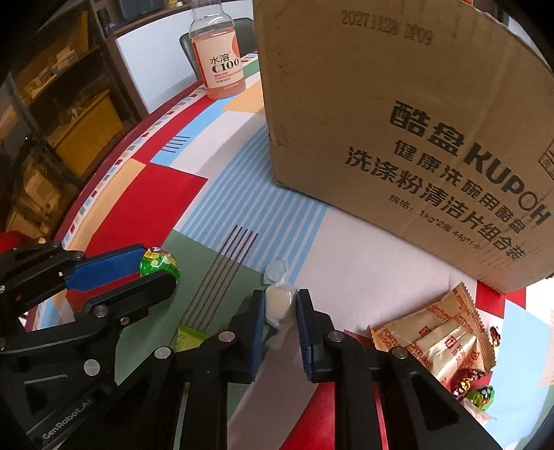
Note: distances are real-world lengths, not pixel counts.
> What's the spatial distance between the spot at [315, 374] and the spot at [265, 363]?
59 mm.
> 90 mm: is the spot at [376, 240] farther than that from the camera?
Yes.
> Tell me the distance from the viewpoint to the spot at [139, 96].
576 mm.
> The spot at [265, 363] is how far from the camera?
112 mm.
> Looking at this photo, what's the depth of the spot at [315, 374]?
64 mm.
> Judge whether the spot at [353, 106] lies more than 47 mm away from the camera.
Yes.
